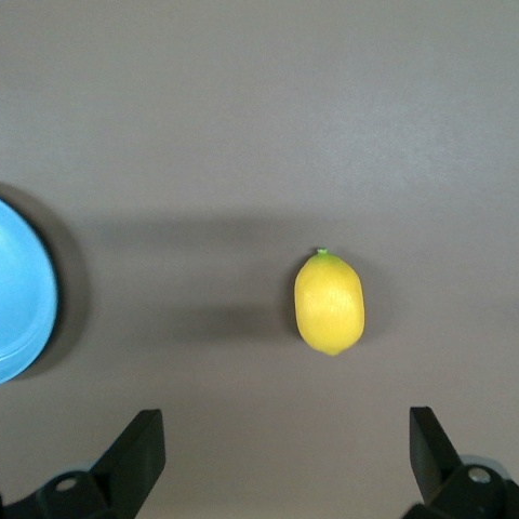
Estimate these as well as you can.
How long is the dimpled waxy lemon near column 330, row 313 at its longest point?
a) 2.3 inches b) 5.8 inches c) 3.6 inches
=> c
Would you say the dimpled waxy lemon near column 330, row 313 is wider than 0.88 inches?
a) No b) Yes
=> b
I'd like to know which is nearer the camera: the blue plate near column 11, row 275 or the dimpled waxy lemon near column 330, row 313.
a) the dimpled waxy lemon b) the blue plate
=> a
